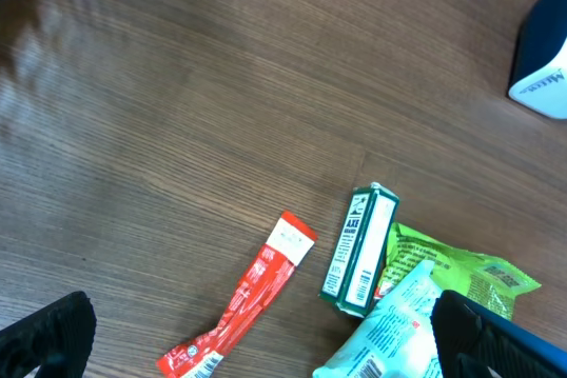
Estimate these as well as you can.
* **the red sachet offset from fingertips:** left 1.9 inches, down 5.4 inches, forward 3.5 inches
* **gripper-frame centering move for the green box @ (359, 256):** right 2.8 inches, down 3.3 inches
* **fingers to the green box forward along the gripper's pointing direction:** 5.3 inches
